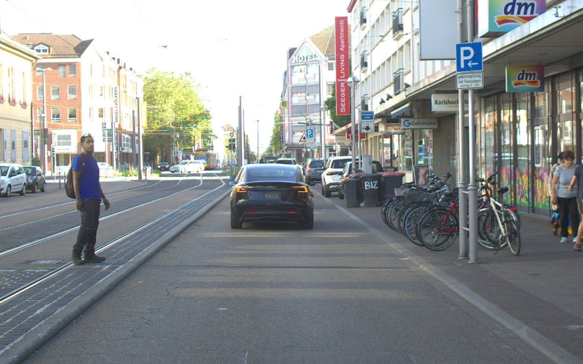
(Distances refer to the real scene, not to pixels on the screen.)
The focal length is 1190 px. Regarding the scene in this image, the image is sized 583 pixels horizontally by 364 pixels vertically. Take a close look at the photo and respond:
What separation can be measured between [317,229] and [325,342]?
613 inches

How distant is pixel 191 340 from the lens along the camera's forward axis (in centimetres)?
1031

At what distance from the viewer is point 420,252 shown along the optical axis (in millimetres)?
19876

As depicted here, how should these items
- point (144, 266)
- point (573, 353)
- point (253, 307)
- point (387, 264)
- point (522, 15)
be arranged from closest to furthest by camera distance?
point (573, 353) → point (253, 307) → point (144, 266) → point (387, 264) → point (522, 15)

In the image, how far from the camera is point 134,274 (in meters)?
15.5

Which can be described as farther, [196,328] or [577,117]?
[577,117]

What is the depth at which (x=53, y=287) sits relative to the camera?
556 inches

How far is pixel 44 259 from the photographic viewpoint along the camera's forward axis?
18.1m

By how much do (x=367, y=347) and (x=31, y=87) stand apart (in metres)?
72.4

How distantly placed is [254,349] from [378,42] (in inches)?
2669

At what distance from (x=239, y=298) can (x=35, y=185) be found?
48.4 meters

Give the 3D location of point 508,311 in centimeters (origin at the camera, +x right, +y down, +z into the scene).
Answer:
(226, 133, 1232)

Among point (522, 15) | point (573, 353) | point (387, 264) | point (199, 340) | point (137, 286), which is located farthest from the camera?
point (522, 15)

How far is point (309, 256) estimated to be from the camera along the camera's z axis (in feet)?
64.0

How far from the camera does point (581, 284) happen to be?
14426 millimetres

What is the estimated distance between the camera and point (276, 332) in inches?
429

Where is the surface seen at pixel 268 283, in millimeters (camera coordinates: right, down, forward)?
(-293, 1292, 15272)

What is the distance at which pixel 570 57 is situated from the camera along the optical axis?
78.7 ft

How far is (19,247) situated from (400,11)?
4639 centimetres

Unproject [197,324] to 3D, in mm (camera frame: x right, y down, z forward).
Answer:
(-894, 1341, 11270)

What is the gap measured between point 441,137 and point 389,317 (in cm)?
3543

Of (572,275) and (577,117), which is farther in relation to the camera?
(577,117)

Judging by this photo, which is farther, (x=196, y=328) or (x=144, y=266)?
(x=144, y=266)
